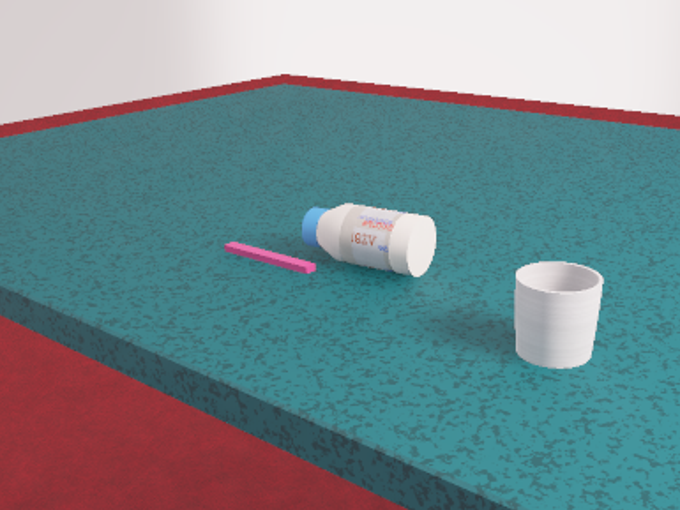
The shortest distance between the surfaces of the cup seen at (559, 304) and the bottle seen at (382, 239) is 4.3 inches.
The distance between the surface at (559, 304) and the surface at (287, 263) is 9.2 inches.
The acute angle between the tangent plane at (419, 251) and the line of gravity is 0 degrees.
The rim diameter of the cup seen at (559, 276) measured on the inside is 1.7 inches.
